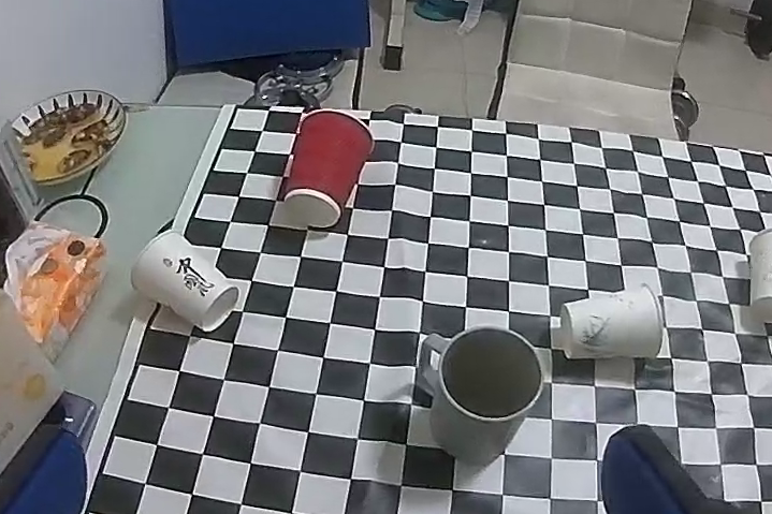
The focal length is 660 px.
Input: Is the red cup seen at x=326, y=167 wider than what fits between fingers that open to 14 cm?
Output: no
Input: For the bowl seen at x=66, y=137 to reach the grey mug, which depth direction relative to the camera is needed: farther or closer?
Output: closer
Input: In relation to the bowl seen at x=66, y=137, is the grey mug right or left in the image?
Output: right
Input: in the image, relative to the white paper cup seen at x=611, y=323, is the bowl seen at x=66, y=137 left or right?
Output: left
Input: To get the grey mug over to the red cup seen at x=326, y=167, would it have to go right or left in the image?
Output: left
